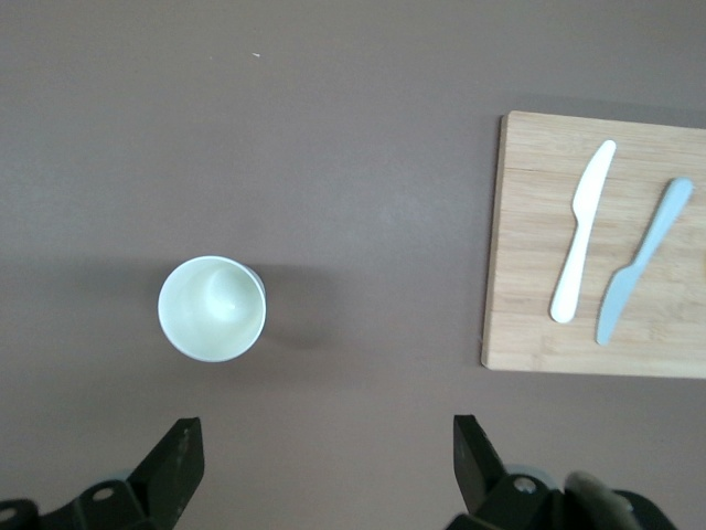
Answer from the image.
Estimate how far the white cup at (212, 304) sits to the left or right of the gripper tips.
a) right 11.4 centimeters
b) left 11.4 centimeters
b)
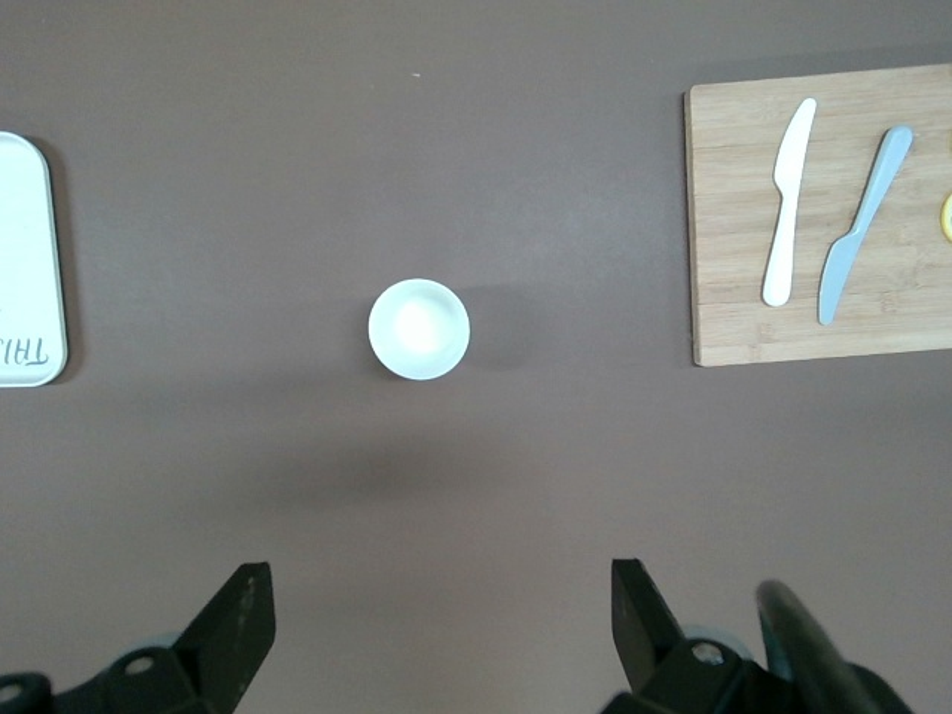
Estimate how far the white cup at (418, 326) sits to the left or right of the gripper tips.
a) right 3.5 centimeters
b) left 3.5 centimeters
b)
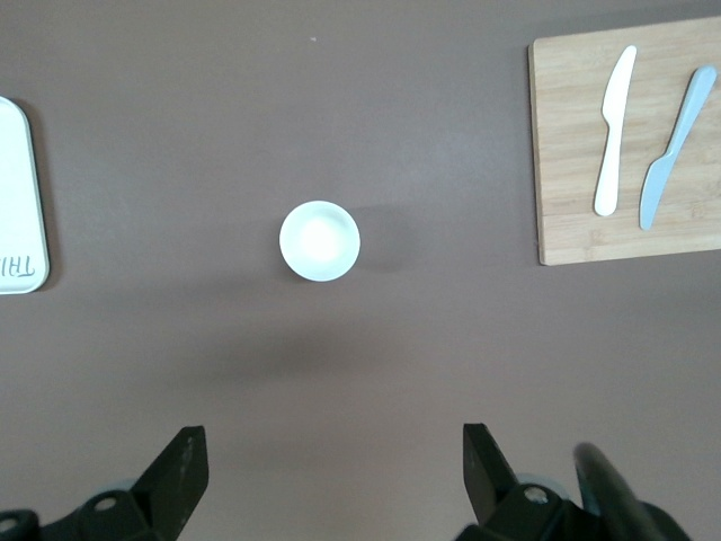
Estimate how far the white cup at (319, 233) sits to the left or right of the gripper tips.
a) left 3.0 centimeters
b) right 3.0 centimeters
a)
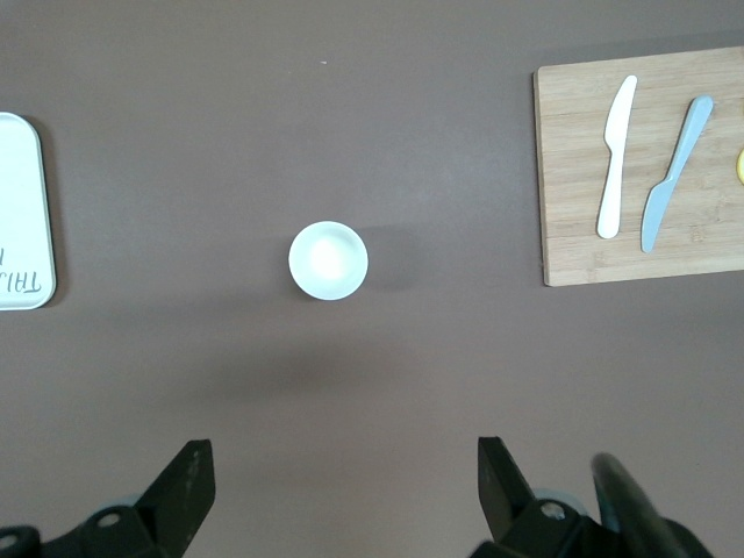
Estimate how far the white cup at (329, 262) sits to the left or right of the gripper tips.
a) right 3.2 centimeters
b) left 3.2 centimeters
b)
